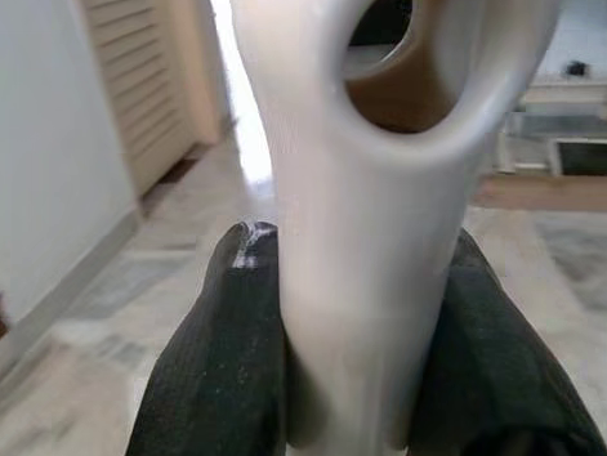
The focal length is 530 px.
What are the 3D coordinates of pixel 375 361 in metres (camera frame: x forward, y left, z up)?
(0.065, -0.009, -0.016)

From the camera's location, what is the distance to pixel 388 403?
6.9 centimetres

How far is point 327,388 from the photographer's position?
69 mm

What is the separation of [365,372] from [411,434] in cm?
1.8

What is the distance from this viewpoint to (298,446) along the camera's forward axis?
0.08m

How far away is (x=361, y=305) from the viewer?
0.06 m

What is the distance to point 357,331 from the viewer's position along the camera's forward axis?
0.207 ft

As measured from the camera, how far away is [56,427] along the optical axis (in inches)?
40.29

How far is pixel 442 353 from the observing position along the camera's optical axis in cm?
6.8

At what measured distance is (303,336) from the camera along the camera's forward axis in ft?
0.22

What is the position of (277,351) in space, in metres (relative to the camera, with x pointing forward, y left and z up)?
(0.066, 0.003, -0.015)

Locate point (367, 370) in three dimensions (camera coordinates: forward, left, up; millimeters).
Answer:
(66, -8, -18)

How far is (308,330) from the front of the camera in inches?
2.60
